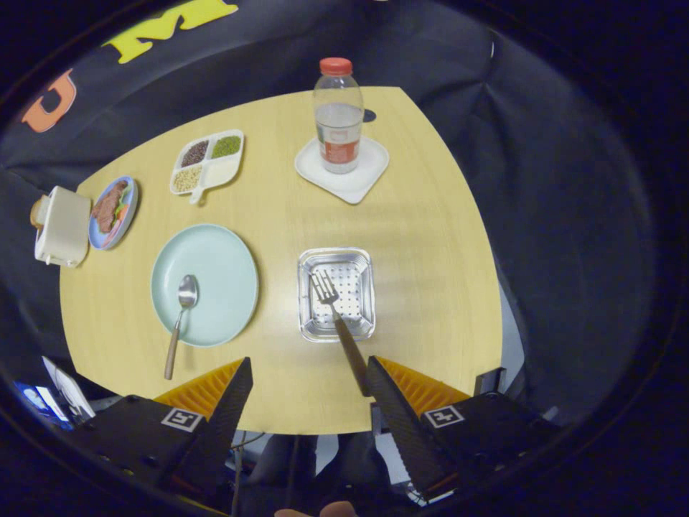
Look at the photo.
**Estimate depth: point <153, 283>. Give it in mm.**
It's roughly 287 millimeters from the lens.

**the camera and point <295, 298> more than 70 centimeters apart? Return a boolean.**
False

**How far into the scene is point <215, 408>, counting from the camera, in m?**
Estimated at 0.065 meters.

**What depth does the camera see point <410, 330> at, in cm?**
Maybe 29.8 centimeters.

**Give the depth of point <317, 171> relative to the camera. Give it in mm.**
Looks like 356 millimeters.

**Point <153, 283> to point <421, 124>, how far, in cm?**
My estimate is 62.5 centimeters.

